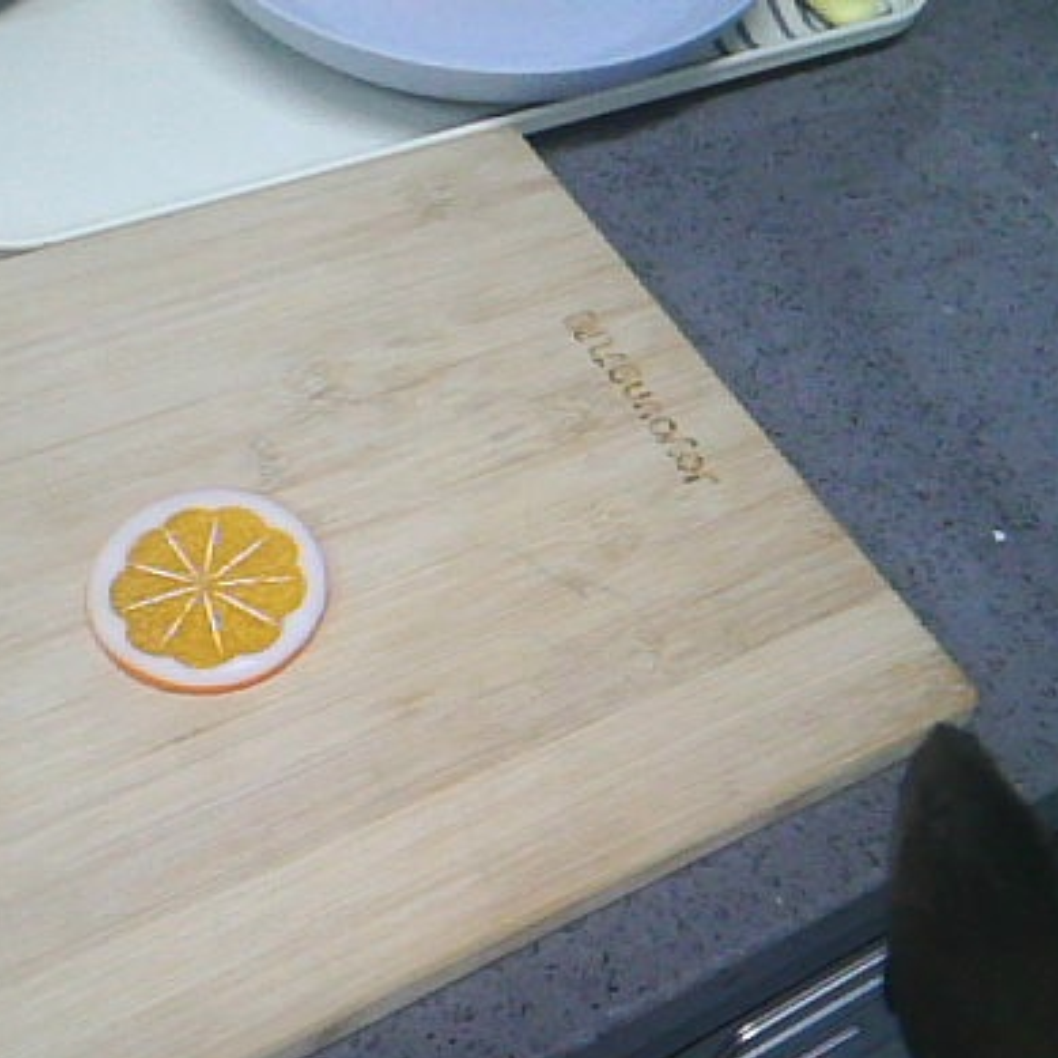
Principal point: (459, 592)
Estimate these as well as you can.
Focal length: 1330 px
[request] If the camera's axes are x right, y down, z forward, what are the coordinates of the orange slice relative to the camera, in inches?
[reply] (-2.4, -0.1, 12.7)
